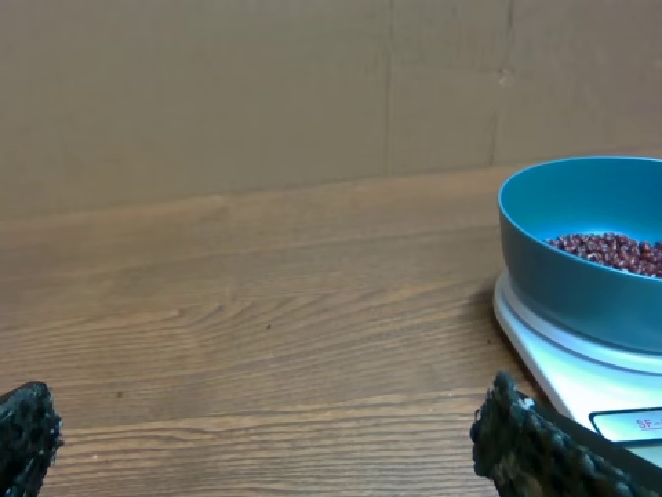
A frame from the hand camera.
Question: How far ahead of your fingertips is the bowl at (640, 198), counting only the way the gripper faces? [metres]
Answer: I'd say 0.247 metres.

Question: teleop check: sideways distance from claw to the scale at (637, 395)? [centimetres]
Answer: 20.8 centimetres to the right, more or less.

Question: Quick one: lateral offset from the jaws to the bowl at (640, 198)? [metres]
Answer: From here, 0.275 metres to the right.

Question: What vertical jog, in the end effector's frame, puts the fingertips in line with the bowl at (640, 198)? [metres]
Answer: It's 0.040 metres down in the gripper's frame.

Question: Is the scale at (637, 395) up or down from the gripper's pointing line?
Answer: Go down.

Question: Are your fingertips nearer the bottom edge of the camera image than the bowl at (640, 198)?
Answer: Yes.

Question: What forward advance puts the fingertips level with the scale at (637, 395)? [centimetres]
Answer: Approximately 12.1 centimetres.

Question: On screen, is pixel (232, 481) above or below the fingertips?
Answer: In the 2D image, pixel (232, 481) is below the fingertips.

